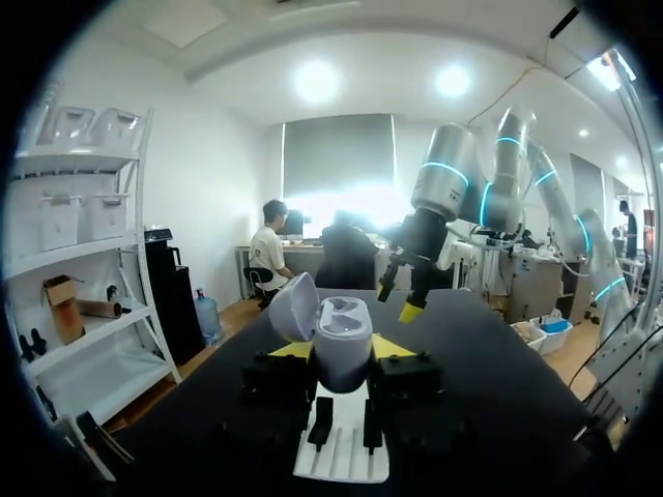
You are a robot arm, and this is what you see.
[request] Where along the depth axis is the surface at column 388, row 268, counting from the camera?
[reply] 1.4 ft
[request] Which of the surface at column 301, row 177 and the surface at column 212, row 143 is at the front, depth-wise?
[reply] the surface at column 212, row 143
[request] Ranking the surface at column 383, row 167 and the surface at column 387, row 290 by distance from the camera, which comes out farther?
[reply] the surface at column 383, row 167
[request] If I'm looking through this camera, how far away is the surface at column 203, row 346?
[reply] 4.7 ft
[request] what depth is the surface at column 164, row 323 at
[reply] 3.6 ft
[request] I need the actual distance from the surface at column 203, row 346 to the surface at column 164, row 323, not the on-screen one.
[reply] 1.5 ft
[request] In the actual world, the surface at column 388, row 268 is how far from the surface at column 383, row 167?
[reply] 8.5 ft
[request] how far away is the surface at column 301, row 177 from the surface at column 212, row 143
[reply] 4.4 ft
